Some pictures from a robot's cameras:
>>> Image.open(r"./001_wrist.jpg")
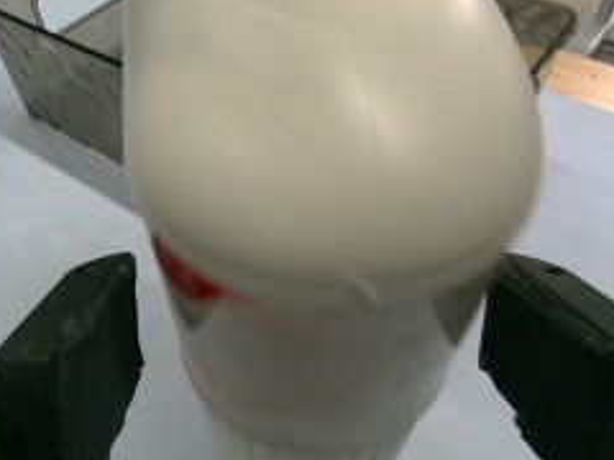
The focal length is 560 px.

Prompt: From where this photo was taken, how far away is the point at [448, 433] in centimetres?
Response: 21.6 cm

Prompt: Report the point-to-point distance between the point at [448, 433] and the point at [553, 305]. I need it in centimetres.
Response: 15.0 cm

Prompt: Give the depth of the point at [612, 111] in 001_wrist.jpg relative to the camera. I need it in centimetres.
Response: 37.6 cm

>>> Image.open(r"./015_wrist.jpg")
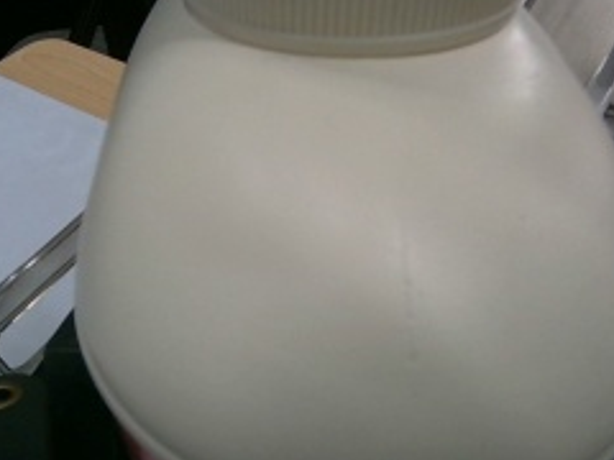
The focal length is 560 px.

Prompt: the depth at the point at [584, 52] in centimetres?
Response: 160.4 cm

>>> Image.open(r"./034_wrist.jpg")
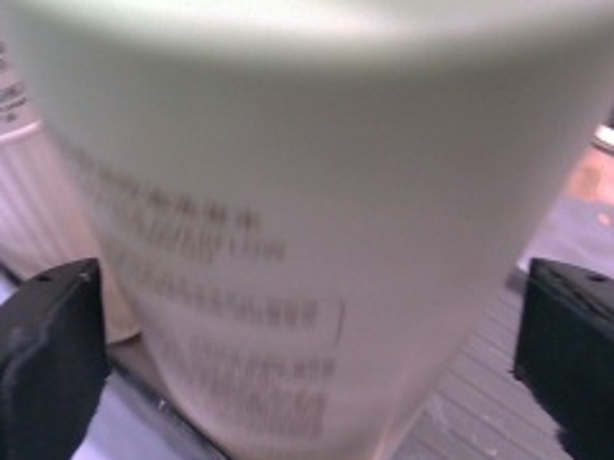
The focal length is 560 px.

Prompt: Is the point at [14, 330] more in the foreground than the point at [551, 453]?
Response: Yes

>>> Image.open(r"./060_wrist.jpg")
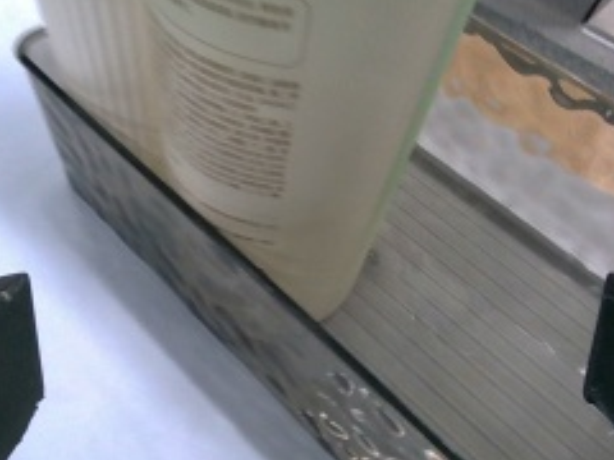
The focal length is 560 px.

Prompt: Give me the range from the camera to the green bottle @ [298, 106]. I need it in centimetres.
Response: 12.1 cm

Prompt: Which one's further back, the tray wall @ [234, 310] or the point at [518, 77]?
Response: The point at [518, 77]

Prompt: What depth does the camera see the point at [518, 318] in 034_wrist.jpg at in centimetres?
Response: 23.2 cm

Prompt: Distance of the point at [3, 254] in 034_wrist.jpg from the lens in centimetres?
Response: 15.4 cm

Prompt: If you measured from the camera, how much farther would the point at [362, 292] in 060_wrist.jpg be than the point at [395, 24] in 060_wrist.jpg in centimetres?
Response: 13.4 cm

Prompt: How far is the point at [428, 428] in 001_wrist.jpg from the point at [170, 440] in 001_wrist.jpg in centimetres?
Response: 10.1 cm

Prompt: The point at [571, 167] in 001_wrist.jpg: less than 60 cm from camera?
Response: Yes

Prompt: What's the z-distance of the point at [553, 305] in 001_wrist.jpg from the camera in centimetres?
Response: 8.4 cm

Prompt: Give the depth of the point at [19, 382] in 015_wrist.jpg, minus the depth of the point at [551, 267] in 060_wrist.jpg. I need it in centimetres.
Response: -19.3 cm

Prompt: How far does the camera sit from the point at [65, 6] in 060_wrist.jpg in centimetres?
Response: 16.1 cm

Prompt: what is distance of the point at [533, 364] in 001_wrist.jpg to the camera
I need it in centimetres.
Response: 8.6 cm

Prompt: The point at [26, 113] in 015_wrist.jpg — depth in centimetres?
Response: 36.6 cm

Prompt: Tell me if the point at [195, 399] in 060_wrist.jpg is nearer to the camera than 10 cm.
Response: No

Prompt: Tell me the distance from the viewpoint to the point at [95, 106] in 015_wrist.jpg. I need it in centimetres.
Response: 39.3 cm

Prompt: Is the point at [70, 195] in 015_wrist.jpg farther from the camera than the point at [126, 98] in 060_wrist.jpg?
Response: Yes

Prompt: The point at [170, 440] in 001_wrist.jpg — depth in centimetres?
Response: 21.0 cm

